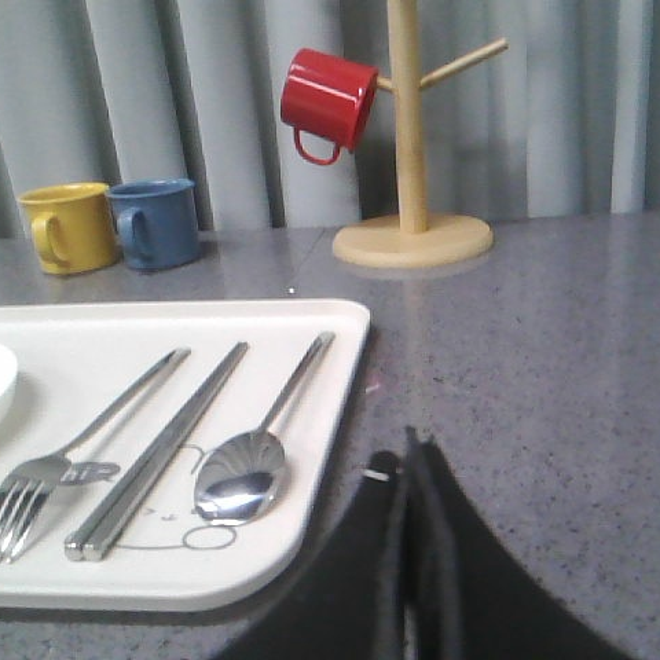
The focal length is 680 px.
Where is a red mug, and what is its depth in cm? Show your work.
Pixel: (327, 95)
Endpoints: (282, 97), (365, 121)
Apparent size = sqrt((365 - 282)^2 + (121 - 97)^2) = 86 px
Actual size: about 7.2 cm
Depth = focal length * actual size / apparent size = 680 * 7.2 / 86 = 56.9 cm
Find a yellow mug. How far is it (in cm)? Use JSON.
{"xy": [72, 220], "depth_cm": 59.1}
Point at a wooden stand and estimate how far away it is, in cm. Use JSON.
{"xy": [414, 239], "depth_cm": 60.9}
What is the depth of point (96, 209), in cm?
60.3
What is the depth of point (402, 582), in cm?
7.9
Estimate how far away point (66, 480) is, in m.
0.303
